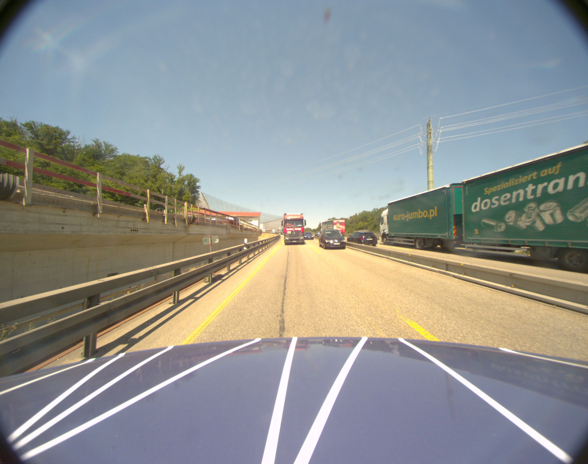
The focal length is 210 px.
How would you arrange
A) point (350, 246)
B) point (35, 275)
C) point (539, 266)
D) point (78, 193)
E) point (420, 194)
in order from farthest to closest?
1. point (78, 193)
2. point (350, 246)
3. point (420, 194)
4. point (539, 266)
5. point (35, 275)

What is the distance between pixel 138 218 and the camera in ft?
33.6

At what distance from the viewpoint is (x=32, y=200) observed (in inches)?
236

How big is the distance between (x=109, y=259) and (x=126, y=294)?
8837 mm

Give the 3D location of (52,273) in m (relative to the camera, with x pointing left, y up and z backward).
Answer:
(8.68, -1.42, -7.39)

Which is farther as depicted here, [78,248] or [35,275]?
[78,248]

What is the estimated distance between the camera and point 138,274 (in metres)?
11.6

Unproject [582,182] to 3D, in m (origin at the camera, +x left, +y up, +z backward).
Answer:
(-8.76, 1.58, -6.29)

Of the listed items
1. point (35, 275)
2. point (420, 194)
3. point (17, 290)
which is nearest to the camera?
point (17, 290)

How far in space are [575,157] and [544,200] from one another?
1441 millimetres

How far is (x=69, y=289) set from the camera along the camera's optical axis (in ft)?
26.1

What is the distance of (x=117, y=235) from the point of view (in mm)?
8976

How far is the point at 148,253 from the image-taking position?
1240cm

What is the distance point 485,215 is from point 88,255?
17.6 metres

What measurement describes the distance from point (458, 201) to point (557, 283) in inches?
240

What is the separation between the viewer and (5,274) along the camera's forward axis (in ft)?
20.2

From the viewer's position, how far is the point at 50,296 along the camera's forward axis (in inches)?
288

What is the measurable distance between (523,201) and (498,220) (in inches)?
48.2

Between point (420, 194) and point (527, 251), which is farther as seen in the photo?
point (420, 194)

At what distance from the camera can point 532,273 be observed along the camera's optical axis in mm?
7273

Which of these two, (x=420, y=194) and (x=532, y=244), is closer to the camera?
(x=532, y=244)

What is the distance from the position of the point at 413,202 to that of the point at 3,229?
19159 mm

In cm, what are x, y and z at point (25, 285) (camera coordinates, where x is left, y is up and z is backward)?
(865, -163, -662)
